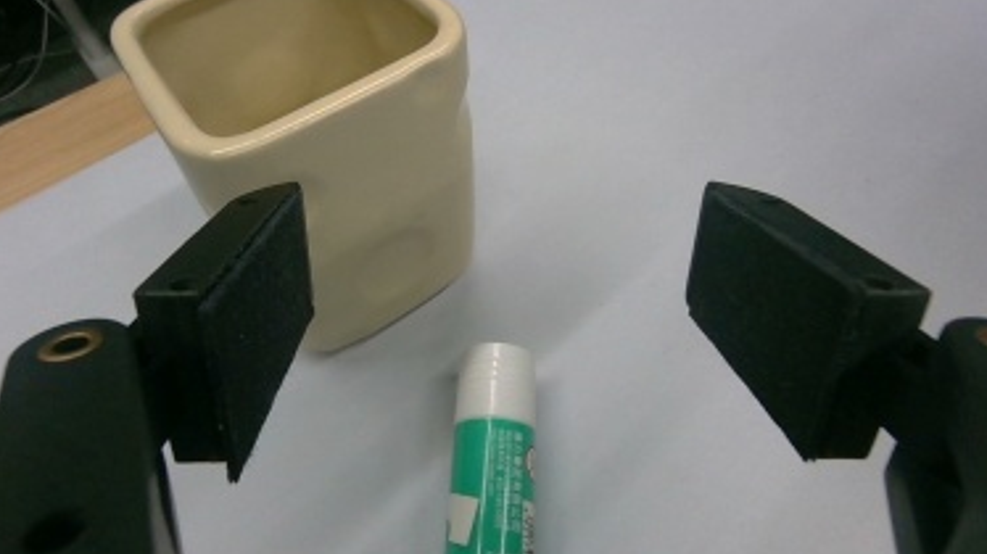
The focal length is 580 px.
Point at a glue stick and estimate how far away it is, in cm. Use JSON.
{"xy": [492, 455], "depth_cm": 16.5}
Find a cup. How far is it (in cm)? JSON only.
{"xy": [325, 138], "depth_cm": 13.6}
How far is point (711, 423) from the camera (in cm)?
19.0
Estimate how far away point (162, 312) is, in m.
0.071
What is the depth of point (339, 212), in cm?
15.5
